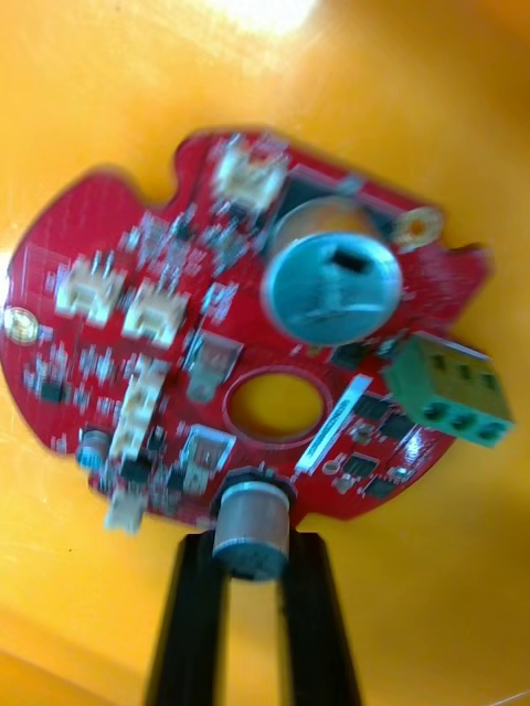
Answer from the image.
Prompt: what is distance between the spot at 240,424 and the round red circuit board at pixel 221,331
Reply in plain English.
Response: The round red circuit board at pixel 221,331 lies at a distance from the spot at 240,424 of about 0.023 m.

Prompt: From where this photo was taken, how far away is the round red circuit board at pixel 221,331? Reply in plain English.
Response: The range from the camera to the round red circuit board at pixel 221,331 is 0.081 m.

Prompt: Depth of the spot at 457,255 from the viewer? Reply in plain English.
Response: The spot at 457,255 is at a depth of 0.072 m.

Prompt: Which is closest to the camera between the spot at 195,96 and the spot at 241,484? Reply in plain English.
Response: Of the spot at 195,96 and the spot at 241,484, the one in front from the camera's view is the spot at 195,96.

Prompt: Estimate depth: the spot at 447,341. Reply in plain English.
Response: From where the picture was taken, the spot at 447,341 is about 0.081 m away.

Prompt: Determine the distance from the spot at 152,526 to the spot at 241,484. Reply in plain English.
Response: The actual distance between the spot at 152,526 and the spot at 241,484 is close to 0.037 m.

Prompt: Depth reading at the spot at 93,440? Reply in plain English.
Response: The spot at 93,440 has a depth from the camera of 0.097 m.

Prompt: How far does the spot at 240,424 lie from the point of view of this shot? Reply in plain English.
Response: Along the camera's viewing axis, the spot at 240,424 is 0.094 m out.

